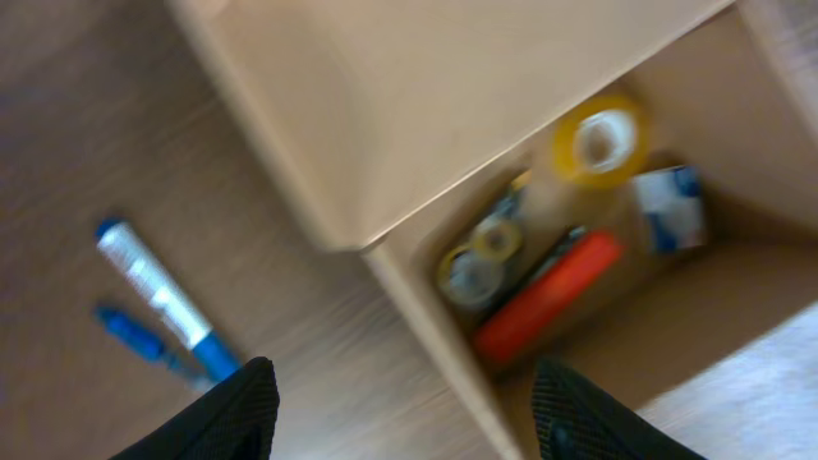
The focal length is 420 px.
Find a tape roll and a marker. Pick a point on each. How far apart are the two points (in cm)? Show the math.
Tape roll: at (601, 133), depth ≈ 25.5 cm
Marker: at (120, 244), depth ≈ 27.0 cm
Difference in the image plane ≈ 31.5 cm
Depth difference = 27.0 − 25.5 = 1.5 cm
Straight-line distance = √(difference in the image plane² + depth difference²) = √(31.5² + 1.5²) = 31.5 cm
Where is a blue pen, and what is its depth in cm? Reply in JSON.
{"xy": [125, 330], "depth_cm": 28.1}
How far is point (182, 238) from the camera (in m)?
0.28
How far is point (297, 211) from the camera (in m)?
0.28
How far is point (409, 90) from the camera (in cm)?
18.1
